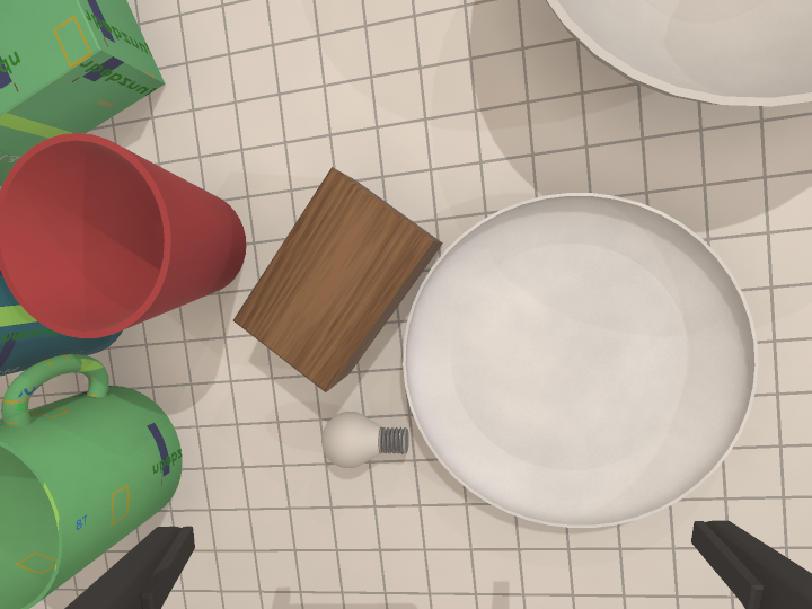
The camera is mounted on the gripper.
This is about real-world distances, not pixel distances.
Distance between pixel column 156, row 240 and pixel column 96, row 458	0.122 m
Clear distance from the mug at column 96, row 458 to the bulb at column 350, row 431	0.098 m
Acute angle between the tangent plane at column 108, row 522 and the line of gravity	0 degrees
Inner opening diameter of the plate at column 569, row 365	0.162 m
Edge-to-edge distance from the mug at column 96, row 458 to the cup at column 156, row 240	0.039 m
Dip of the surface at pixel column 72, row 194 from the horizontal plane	81 degrees
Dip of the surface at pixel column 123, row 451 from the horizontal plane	90 degrees
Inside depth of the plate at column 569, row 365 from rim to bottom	0.015 m
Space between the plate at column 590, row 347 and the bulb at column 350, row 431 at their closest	0.007 m
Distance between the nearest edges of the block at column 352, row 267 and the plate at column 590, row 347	0.004 m
